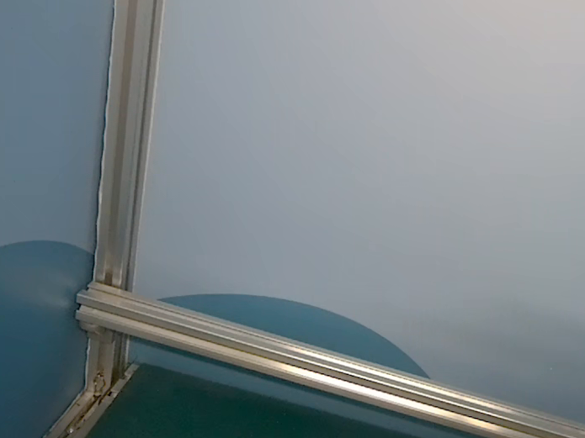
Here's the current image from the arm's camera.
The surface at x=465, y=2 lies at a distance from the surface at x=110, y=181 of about 386 mm.
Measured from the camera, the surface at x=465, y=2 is 492 mm away.
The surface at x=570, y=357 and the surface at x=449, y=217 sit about 202 mm from each other.
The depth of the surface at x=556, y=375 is 592 mm.
